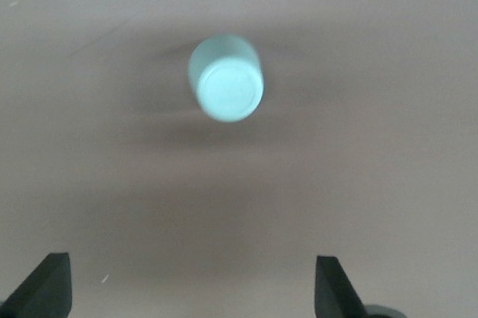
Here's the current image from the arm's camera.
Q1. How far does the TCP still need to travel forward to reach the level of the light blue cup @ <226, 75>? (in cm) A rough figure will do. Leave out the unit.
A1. 19

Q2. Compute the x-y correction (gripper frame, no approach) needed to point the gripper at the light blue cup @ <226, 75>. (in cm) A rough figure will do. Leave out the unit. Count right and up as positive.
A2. [1, 7]

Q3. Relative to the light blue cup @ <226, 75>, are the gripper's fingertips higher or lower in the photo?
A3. lower

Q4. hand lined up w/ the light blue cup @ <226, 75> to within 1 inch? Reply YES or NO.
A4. NO

